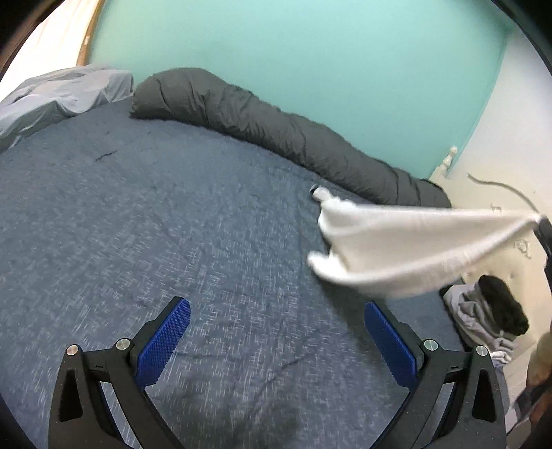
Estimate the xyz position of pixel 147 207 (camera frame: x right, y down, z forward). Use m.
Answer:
(-0.257, -0.054, 0.364)

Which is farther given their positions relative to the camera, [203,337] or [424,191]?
[424,191]

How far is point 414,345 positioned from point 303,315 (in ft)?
1.001

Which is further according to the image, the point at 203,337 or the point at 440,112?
the point at 440,112

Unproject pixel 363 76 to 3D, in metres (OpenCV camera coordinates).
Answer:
(0.487, -0.884, 0.876)

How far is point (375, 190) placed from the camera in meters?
0.921

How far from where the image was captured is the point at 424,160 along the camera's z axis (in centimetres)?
112.9

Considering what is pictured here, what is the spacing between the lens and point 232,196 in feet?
1.680

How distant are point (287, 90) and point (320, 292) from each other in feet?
3.476

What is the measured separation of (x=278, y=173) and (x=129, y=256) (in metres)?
0.572

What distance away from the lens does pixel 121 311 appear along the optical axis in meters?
0.215

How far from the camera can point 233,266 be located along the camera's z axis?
362 millimetres

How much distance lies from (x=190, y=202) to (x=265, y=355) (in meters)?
0.339

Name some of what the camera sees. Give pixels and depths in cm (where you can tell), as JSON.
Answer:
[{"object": "garment", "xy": [397, 249]}, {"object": "bed", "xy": [138, 225], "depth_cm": 32.6}]

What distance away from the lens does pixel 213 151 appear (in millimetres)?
658

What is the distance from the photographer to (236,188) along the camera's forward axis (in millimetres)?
546

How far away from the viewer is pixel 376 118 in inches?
40.25

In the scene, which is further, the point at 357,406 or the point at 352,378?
the point at 352,378
